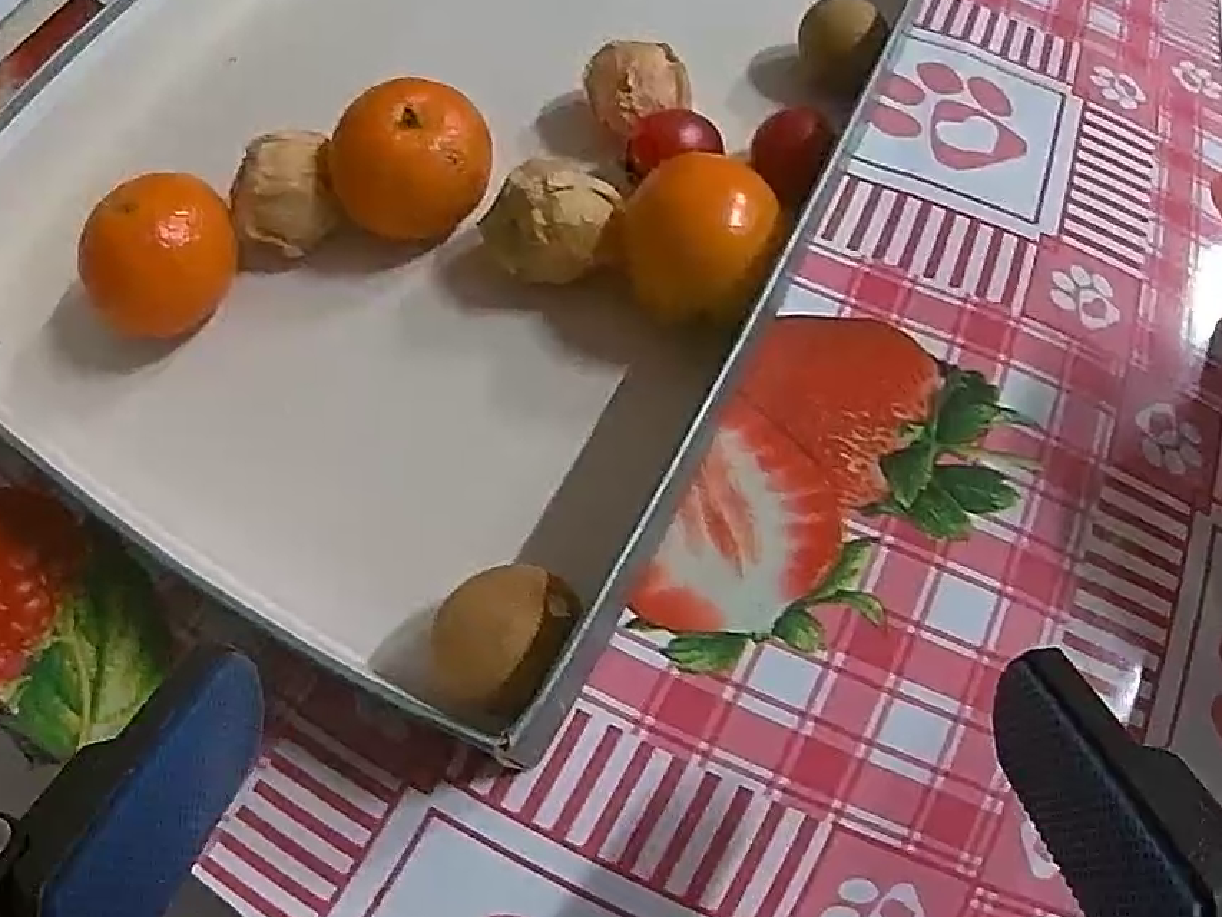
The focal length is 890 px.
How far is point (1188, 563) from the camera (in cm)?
16.3
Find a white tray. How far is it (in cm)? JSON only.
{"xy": [380, 421], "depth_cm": 18.3}
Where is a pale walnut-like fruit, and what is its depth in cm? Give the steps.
Position in the image: (546, 221)
Endpoints: (517, 279), (585, 168)
Apparent span = sqrt((585 - 517)^2 + (279 - 168)^2) = 130 px
Physical span ≈ 2.8 cm
Depth = focal length * physical span / apparent span = 890 * 2.8 / 130 = 19.2 cm
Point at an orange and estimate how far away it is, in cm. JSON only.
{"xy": [156, 241], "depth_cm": 17.2}
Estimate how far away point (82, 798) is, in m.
0.070
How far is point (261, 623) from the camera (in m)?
0.135
